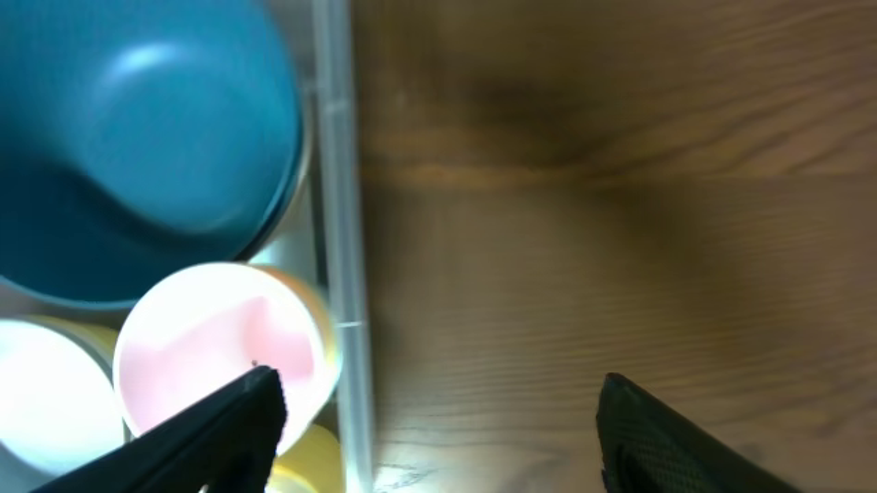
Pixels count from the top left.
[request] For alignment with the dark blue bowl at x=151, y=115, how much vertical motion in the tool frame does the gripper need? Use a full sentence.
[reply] In the gripper's frame, the dark blue bowl's up/down displacement from the approach line is 0.031 m up.
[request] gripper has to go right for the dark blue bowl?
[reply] no
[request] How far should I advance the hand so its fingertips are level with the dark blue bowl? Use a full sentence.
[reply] To be level with the dark blue bowl, the gripper must still advance 0.205 m.
